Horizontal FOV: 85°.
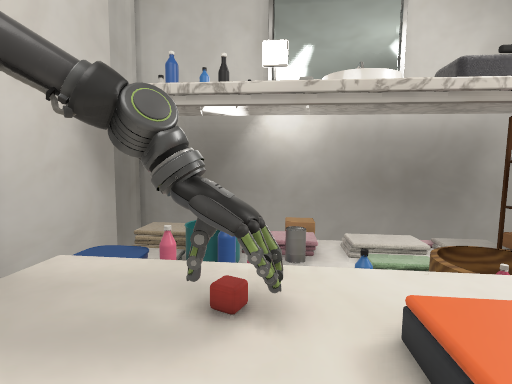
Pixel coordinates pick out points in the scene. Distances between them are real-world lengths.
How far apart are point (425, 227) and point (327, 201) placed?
2.747 ft

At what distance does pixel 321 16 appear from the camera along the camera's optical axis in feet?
7.32

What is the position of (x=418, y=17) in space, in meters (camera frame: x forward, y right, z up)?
(2.214, 1.279, 1.373)

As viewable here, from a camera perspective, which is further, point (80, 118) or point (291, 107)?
point (291, 107)

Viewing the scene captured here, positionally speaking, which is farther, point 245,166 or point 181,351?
point 245,166

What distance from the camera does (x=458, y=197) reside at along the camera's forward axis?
2.31m

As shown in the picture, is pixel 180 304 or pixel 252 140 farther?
pixel 252 140

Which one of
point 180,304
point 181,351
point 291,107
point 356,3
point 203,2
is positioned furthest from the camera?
point 203,2

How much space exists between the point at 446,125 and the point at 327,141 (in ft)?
3.10

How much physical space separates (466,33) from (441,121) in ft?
2.25

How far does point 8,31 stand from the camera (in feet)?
0.85

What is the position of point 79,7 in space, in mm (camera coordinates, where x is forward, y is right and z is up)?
(1560, -979, 1023)

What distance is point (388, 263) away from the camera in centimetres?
121.6

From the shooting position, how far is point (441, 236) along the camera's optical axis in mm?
2354

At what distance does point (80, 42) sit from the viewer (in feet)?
5.16

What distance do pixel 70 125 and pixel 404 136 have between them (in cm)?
235.6

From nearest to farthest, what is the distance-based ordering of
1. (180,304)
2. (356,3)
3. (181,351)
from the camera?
(181,351)
(180,304)
(356,3)

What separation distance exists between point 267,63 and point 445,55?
1.54 m

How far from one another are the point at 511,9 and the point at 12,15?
10.459 ft

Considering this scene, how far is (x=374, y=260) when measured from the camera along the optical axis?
1248 millimetres

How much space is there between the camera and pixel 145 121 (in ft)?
0.96

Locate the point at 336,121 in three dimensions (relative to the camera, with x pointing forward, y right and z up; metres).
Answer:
(2.351, 0.673, 0.589)

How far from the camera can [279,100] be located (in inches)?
54.78
